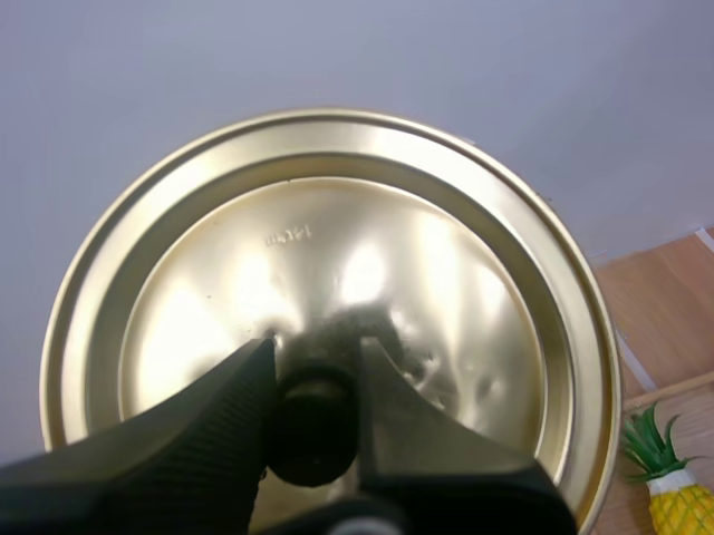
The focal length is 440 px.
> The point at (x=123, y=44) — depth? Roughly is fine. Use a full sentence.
The point at (x=123, y=44) is at a depth of 20 centimetres.
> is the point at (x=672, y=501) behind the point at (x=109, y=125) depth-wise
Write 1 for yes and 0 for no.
1
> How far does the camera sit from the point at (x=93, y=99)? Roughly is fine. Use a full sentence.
In this image, the depth of the point at (x=93, y=99) is roughly 22 centimetres.
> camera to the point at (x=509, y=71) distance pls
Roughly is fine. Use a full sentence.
From the lens, the point at (x=509, y=71) is about 26 centimetres away.
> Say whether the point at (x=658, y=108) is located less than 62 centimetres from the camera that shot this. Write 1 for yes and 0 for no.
1
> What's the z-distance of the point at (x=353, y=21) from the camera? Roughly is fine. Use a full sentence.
The camera's distance to the point at (x=353, y=21) comes out to 21 centimetres.
